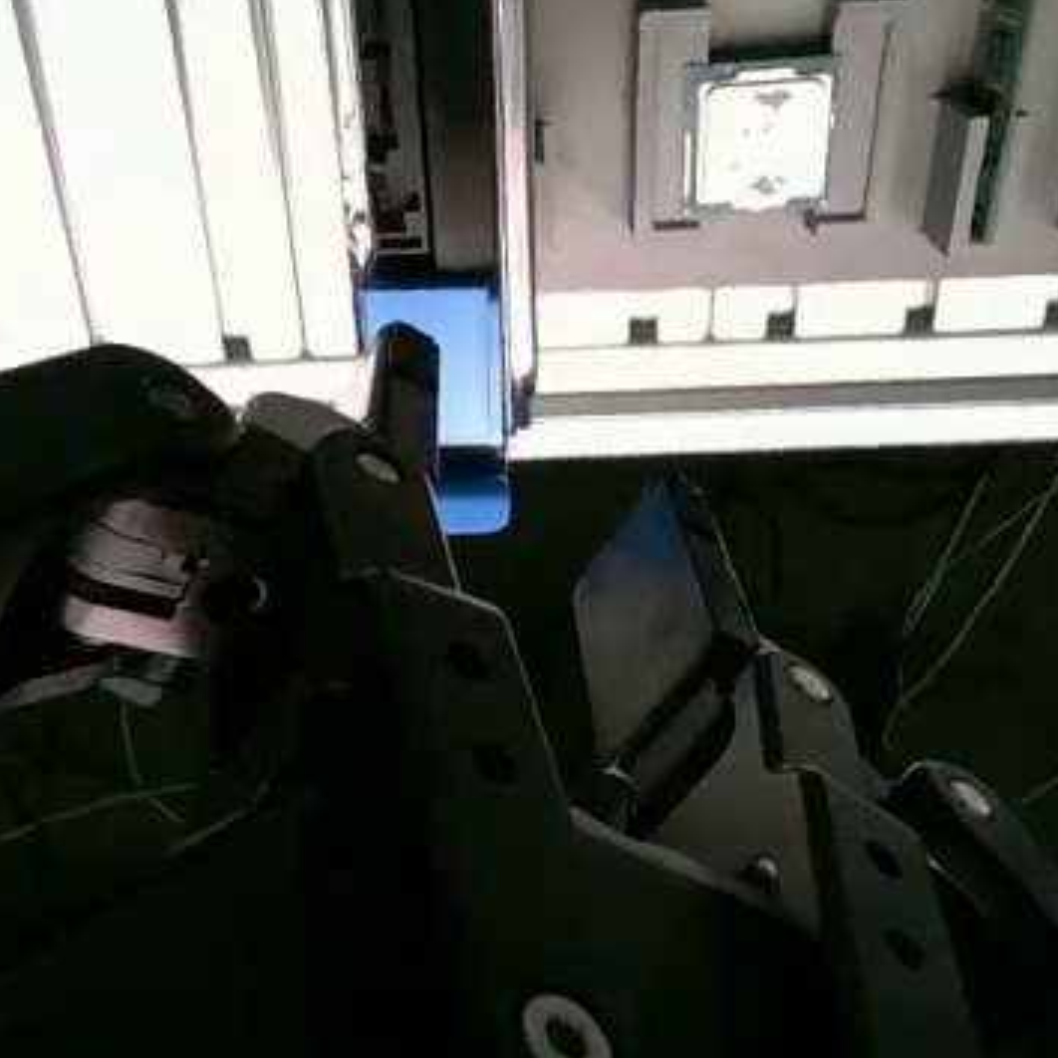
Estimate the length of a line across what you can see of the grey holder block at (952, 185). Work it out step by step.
True size ≈ 3.6 cm
Endpoints: (944, 251), (964, 103)
Size in pixels = √((964 − 944)² + (251 − 103)²) = 149 px
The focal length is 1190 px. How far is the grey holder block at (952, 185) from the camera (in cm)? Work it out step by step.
Depth = focal length × true size / size in pixels = 1190 × 3.6 / 149 = 28.8 cm
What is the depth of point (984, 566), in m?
1.382
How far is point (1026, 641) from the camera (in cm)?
144.1
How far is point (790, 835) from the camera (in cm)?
9.8
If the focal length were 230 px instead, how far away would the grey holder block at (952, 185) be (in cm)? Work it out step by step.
Depth = focal length × true size / size in pixels = 230 × 3.6 / 149 = 5.6 cm
